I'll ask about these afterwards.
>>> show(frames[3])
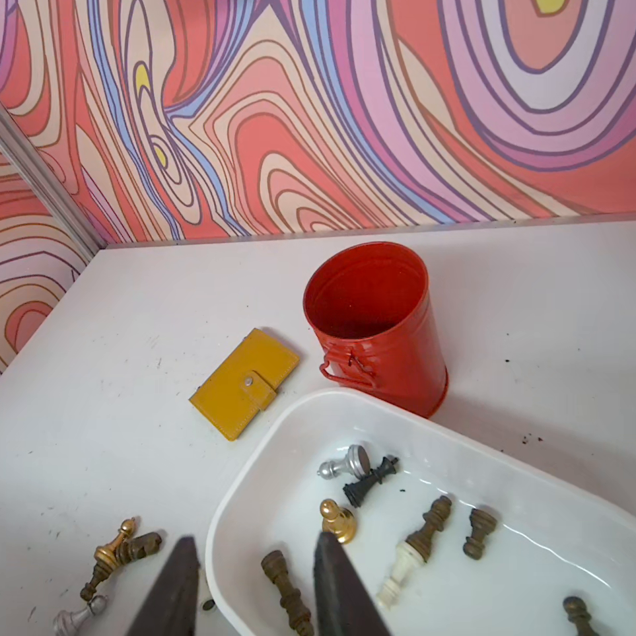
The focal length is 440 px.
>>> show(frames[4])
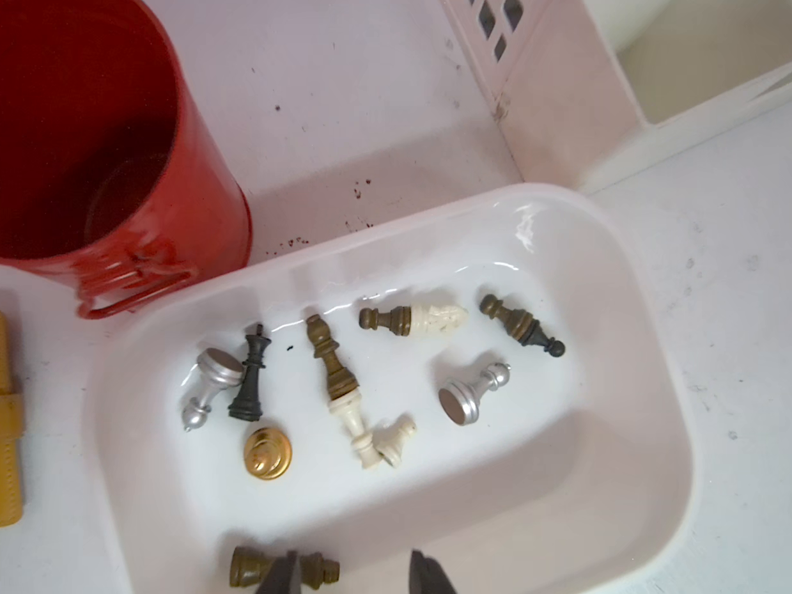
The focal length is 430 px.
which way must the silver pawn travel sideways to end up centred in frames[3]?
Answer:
right
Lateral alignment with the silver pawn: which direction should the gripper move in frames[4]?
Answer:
left
